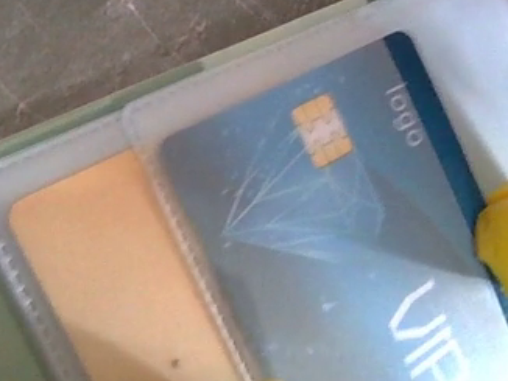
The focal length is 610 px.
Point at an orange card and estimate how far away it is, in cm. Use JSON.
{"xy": [98, 285], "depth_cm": 8.8}
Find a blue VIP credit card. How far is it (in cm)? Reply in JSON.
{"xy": [363, 238], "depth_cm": 10.6}
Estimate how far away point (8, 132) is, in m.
0.096
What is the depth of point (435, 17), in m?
0.131
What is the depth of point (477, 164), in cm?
12.3
